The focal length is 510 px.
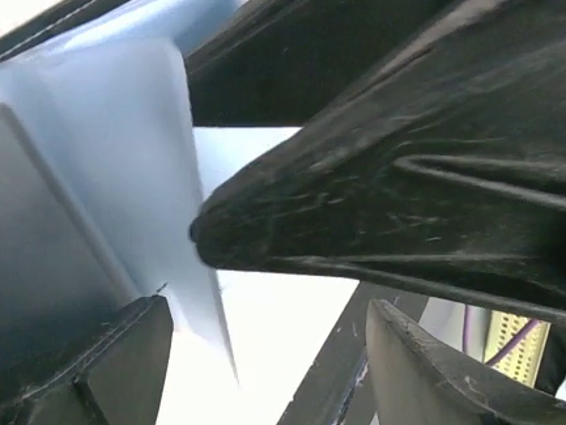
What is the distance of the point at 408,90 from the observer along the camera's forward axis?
3.10 inches

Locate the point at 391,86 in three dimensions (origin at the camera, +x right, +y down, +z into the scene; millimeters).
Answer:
(17, -19, 80)

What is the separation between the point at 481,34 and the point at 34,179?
0.328 ft

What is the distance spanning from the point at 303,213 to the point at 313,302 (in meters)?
0.19

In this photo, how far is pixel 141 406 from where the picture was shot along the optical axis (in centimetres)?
11.6

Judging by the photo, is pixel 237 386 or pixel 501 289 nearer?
pixel 501 289

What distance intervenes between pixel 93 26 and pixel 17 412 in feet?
0.31

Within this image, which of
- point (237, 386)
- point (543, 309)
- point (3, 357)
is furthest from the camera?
point (237, 386)

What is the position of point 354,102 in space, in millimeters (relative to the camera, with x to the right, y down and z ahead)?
(11, -17, 82)

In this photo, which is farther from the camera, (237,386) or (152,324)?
(237,386)

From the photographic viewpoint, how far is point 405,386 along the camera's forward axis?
93 mm

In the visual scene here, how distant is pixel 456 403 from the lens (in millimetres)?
72

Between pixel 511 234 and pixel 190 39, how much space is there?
3.92 inches

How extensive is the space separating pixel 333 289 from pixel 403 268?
200mm

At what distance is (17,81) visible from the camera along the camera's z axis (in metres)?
0.11

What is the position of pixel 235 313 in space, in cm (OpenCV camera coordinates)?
(-2.0, 4.3, 21.4)

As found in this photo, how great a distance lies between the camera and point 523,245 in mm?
103

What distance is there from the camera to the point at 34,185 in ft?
0.40

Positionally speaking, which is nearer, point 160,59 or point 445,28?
point 445,28

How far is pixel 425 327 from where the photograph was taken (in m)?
0.47

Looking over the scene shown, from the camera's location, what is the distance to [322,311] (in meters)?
0.29

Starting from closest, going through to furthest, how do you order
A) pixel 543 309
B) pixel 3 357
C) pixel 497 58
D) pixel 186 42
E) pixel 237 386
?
pixel 497 58 → pixel 543 309 → pixel 3 357 → pixel 186 42 → pixel 237 386
